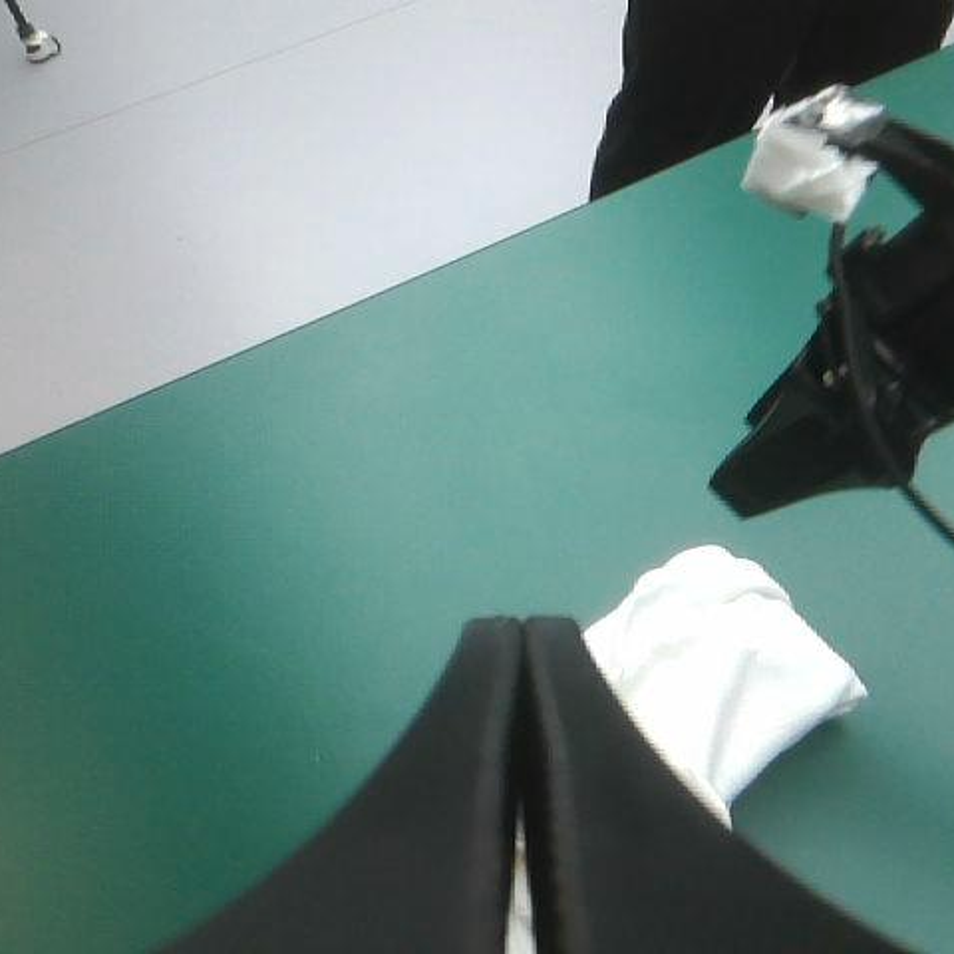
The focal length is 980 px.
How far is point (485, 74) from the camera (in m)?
2.009
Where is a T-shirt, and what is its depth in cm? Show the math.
Location: (726, 668)
Opposite edges: (636, 584), (788, 746)
Size in pixels = sqrt((788 - 636)^2 + (746 - 584)^2) = 222 px
True size ≈ 11.3 cm
Depth = focal length * true size / size in pixels = 980 * 11.3 / 222 = 49.9 cm
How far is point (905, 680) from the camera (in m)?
0.518
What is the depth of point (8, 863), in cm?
50.7
